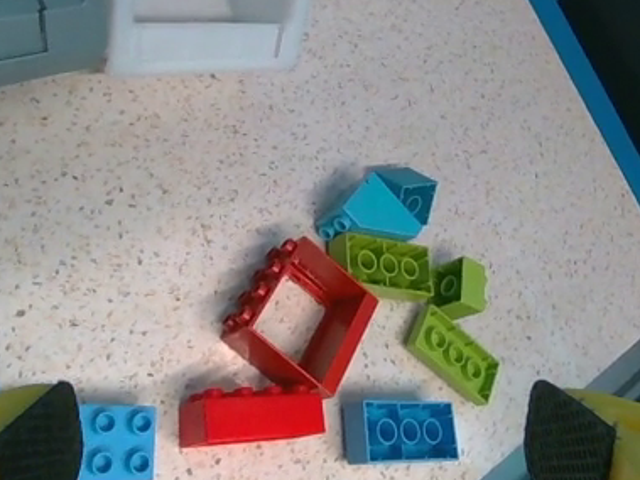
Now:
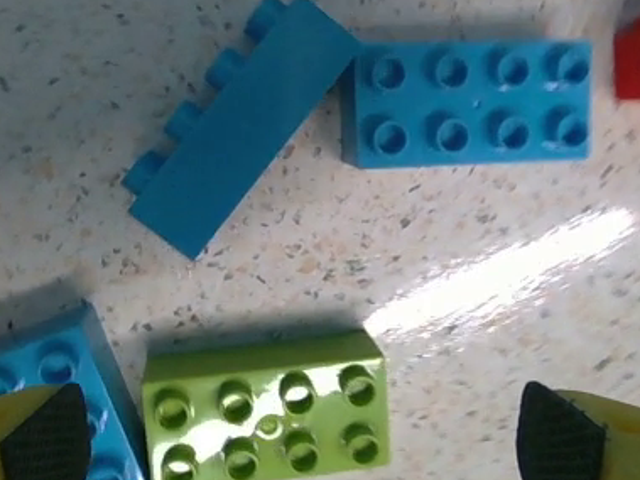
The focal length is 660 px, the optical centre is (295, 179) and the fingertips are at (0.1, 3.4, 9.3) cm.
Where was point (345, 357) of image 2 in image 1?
out of view
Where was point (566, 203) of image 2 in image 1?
out of view
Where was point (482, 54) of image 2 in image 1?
[88, 412]
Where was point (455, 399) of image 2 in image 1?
out of view
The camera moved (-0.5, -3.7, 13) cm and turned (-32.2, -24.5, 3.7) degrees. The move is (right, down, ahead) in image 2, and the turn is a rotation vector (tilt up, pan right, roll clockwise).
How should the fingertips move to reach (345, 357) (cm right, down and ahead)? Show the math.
Same point in image 1: out of view, so can't triangulate
Depth ≈ 17.4 cm
Right of the camera = (x − centre x) × depth / focal length = (345 − 295) × 17.4 / 660 = 1.3 cm
Down from the camera = (y − centre y) × depth / focal length = (357 − 179) × 17.4 / 660 = 4.7 cm
Offset = (right, down, depth) − fingertips = (1.3, 4.7, 17.4) − (0.1, 3.4, 9.3) = (1.2, 1.3, 8.1) cm
Is that point where the fingertips would close? no
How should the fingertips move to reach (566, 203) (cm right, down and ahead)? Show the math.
Same point in image 1: out of view, so can't triangulate
Depth ≈ 19.5 cm
Right of the camera = (x − centre x) × depth / focal length = (566 − 295) × 19.5 / 660 = 8.0 cm
Down from the camera = (y − centre y) × depth / focal length = (203 − 179) × 19.5 / 660 = 0.7 cm
Offset = (right, down, depth) − fingertips = (8.0, 0.7, 19.5) − (0.1, 3.4, 9.3) = (7.9, -2.7, 10.2) cm
Is that point where the fingertips would close? no
